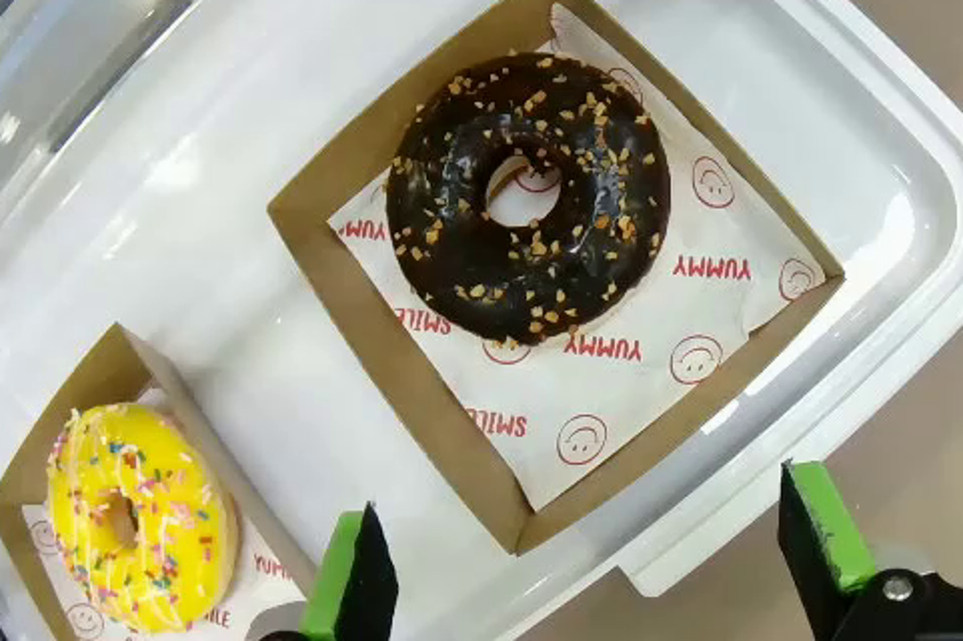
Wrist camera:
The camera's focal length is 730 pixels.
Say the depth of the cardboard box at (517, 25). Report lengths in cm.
23.9 centimeters, roughly.
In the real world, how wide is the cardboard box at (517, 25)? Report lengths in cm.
That'd be about 13.6 centimeters.
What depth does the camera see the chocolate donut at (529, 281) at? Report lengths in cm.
It's about 21.4 centimeters away.
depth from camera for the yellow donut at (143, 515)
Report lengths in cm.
That's 22.4 centimeters.
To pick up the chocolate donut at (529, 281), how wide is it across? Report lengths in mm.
90 millimeters wide.
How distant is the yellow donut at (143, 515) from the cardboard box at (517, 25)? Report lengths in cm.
Around 22.1 centimeters.
